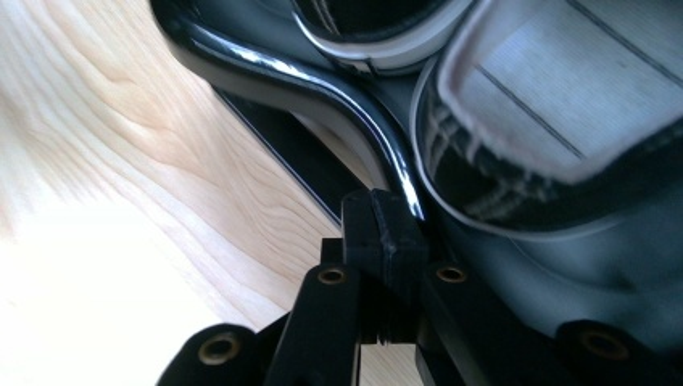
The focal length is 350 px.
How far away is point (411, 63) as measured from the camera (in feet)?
0.425

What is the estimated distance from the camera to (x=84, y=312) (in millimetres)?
208

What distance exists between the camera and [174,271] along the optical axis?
217 millimetres

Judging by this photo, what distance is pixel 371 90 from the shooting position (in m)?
0.138

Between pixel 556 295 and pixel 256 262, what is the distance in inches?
6.42

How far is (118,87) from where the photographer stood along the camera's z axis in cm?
25.8

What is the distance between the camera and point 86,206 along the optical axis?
0.229 meters

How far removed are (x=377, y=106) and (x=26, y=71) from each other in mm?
284

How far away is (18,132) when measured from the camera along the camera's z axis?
24.4cm

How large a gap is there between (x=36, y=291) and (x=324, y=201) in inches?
7.21

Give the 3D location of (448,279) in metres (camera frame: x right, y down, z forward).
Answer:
(0.022, 0.018, 0.073)

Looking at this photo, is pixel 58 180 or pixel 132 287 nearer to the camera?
pixel 132 287

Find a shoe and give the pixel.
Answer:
(546, 103)

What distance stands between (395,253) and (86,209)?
0.233 metres

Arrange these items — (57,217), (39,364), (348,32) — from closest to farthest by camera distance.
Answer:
(348,32), (39,364), (57,217)

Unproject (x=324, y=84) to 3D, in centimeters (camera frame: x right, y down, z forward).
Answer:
(-0.6, -4.3, 13.8)

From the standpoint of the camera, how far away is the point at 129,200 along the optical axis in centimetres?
23.1

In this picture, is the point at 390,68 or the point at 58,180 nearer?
the point at 390,68
